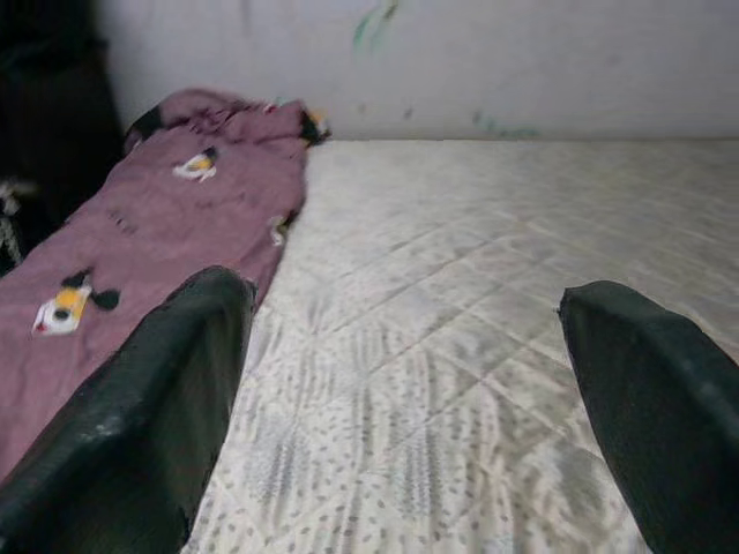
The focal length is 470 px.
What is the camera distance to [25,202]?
1056mm

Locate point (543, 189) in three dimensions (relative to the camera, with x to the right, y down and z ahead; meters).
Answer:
(0.367, -0.176, 0.992)

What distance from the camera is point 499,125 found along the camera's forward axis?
1.25 metres

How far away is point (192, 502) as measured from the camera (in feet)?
0.24

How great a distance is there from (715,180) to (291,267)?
932 millimetres

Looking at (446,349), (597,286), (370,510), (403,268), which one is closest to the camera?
(597,286)

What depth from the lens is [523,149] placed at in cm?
119.5

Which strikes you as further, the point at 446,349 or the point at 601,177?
the point at 601,177

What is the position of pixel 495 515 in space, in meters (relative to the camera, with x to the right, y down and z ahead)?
(0.115, 0.221, 0.428)

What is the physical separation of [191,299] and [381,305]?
0.61m

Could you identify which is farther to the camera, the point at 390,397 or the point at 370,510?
the point at 390,397

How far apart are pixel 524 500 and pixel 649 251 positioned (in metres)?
0.54

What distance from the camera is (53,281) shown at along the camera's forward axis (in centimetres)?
72.6

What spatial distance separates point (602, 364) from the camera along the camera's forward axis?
0.09 metres

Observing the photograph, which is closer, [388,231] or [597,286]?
[597,286]

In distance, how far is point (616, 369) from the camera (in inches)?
3.23

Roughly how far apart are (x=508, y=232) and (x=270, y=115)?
2.207ft

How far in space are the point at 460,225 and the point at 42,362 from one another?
67.2cm

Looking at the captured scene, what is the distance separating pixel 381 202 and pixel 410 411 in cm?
52.6

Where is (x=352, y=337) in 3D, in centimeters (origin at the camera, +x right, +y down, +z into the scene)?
(-2.2, 8.6, 62.6)

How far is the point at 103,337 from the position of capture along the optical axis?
1.978 feet

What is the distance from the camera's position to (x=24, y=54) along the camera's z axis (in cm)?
92.0

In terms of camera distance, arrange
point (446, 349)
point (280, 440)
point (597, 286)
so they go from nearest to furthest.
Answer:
point (597, 286) < point (280, 440) < point (446, 349)
